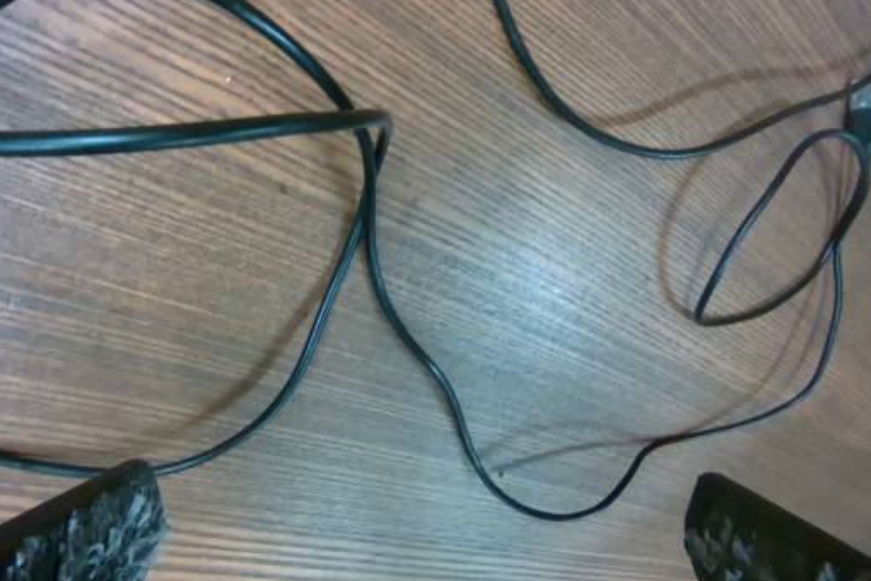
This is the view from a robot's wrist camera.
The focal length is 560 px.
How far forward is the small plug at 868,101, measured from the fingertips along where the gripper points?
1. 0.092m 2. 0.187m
2
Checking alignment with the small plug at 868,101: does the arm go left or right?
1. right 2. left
1
